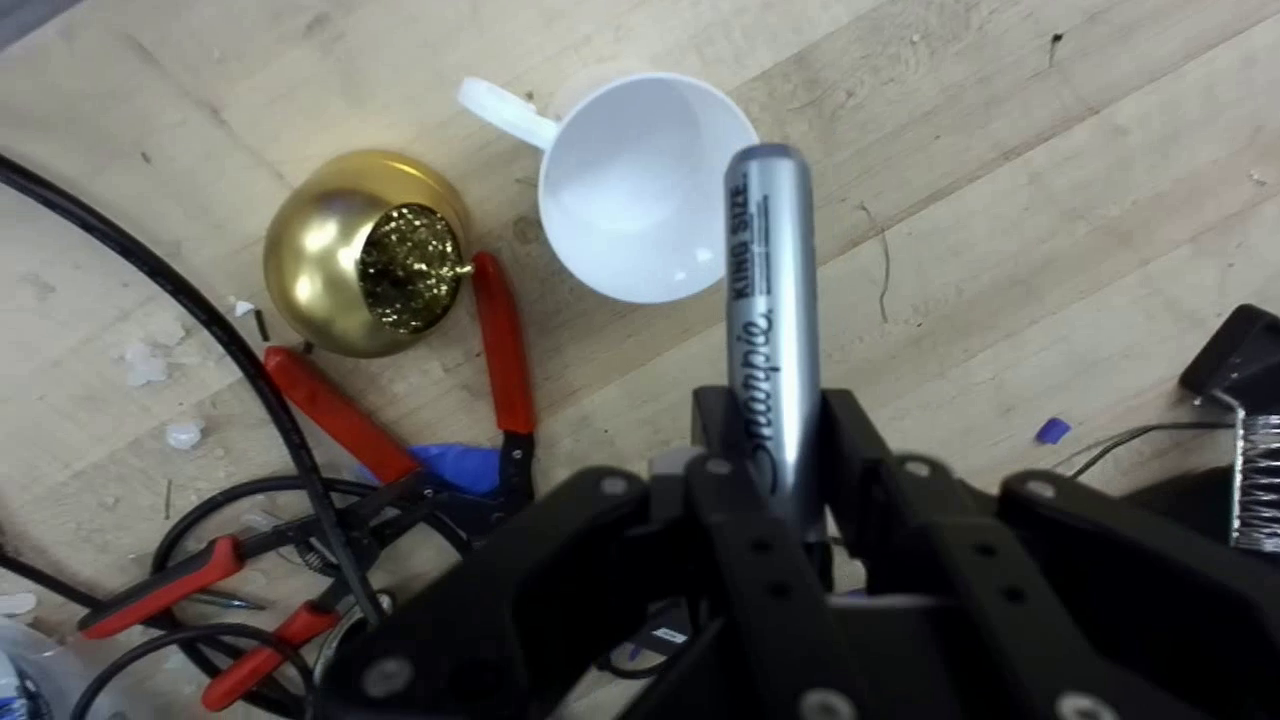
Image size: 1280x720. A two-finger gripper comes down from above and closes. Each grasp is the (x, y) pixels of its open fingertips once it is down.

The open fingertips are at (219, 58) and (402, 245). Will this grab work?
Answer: No

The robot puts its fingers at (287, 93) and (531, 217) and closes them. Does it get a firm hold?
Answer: No

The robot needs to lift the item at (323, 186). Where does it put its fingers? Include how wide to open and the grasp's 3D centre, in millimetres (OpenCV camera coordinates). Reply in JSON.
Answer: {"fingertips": [[245, 197], [486, 305]], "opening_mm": 88, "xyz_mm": [-98, -39, 265]}

